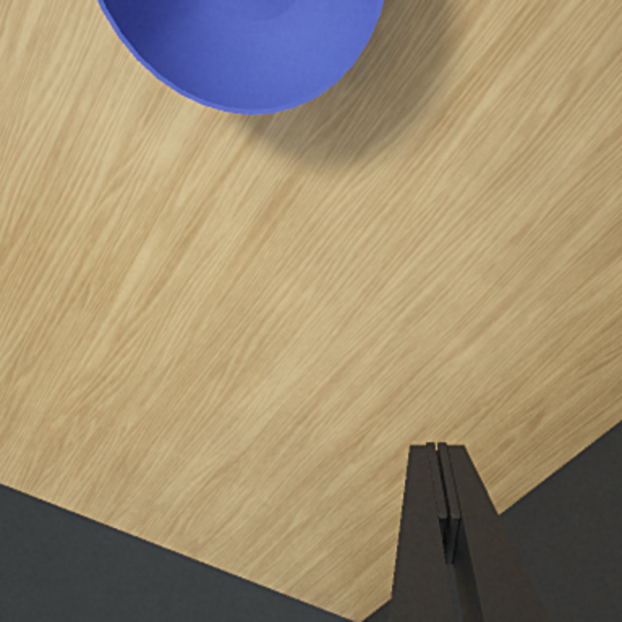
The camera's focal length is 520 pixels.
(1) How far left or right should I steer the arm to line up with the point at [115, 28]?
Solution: Left: 15.7 cm.
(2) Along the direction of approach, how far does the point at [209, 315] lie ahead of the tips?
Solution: 31.2 cm.
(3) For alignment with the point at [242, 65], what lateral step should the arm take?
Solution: Left: 9.6 cm.
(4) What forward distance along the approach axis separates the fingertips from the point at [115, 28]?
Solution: 25.0 cm.
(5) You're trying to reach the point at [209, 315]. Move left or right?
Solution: Left.
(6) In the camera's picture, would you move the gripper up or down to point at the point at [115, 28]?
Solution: Up.
